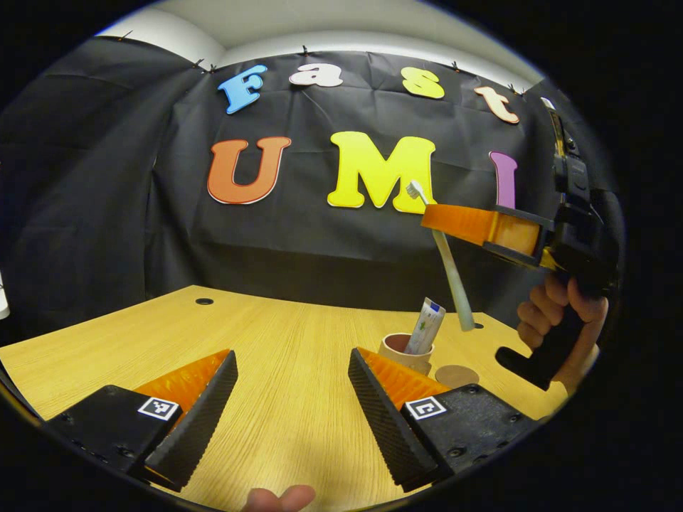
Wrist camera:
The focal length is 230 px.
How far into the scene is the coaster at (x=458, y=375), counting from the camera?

31.5 cm

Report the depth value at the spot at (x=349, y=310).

64.9 cm

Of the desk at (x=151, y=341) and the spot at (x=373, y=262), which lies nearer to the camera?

The desk at (x=151, y=341)

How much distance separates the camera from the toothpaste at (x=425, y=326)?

25.0 cm

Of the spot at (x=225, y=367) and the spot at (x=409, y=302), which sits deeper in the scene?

The spot at (x=409, y=302)

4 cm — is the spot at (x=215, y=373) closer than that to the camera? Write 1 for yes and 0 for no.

0

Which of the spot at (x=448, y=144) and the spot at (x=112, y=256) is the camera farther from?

The spot at (x=448, y=144)

